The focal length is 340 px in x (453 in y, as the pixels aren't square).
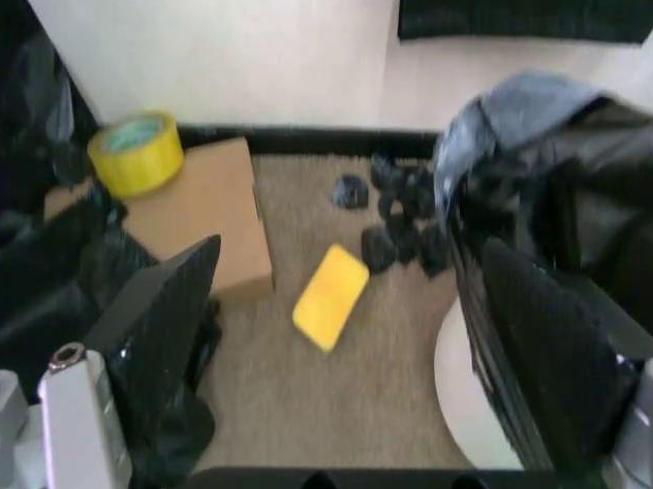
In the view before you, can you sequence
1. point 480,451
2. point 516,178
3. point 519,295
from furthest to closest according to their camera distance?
point 480,451
point 516,178
point 519,295

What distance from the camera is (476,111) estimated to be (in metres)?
0.303

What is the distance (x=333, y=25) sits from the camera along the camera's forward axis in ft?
1.453

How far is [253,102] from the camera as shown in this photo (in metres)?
0.528

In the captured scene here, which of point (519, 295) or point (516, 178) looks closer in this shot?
point (519, 295)

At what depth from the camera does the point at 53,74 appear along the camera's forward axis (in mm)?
454

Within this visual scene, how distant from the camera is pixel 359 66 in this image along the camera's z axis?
0.487m

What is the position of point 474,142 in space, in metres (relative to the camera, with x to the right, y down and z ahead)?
(0.134, -0.069, 0.305)

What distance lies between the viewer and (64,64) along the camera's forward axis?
0.476m

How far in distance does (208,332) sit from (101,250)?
0.171 m

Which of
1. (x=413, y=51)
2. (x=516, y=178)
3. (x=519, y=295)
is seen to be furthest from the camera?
(x=413, y=51)

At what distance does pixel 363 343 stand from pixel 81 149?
49.2cm

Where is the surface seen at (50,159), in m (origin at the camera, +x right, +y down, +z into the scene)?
(-0.396, -0.092, 0.473)

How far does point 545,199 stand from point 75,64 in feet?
1.958

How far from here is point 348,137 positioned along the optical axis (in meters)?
0.581

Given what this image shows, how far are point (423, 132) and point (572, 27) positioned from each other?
0.224 metres

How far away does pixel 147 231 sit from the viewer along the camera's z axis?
0.477m

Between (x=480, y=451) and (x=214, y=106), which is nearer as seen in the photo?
(x=480, y=451)

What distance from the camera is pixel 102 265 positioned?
445 millimetres

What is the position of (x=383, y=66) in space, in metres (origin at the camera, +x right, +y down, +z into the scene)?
(0.083, -0.195, 0.490)

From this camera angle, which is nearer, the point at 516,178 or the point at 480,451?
the point at 516,178

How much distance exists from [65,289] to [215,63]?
0.978 feet

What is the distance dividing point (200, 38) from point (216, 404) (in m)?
0.372
